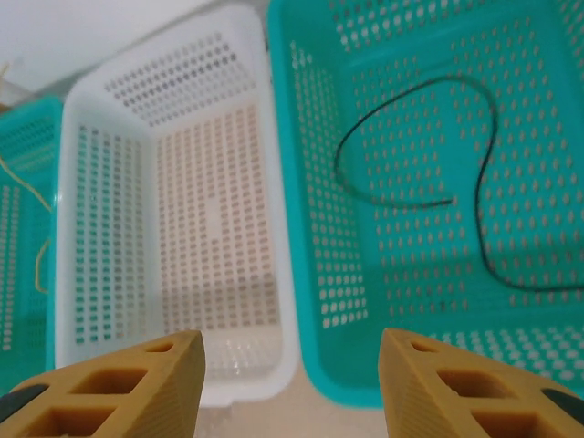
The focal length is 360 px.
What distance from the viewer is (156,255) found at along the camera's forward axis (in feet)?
1.482

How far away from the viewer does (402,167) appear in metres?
0.348

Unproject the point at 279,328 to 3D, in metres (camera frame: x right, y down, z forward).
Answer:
(-0.011, 0.116, 0.373)

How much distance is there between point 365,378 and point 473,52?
307mm

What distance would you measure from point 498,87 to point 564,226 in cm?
13.5

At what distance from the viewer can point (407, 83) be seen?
35.9 centimetres

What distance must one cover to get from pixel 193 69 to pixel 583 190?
15.39 inches

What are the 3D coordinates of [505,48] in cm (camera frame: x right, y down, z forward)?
(19.8, -15.4, 32.6)

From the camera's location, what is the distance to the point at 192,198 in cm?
44.4

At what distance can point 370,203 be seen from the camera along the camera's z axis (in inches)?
13.94

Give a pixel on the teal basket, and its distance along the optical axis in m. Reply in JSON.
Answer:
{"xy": [310, 182], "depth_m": 0.296}

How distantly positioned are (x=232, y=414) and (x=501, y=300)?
0.954 ft

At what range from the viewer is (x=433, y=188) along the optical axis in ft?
1.093

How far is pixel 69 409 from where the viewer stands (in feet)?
0.196

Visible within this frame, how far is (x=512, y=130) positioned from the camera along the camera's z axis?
0.313 metres

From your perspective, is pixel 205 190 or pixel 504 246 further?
pixel 205 190

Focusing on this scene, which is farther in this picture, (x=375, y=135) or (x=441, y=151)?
(x=375, y=135)

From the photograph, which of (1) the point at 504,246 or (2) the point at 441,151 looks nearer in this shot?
(1) the point at 504,246
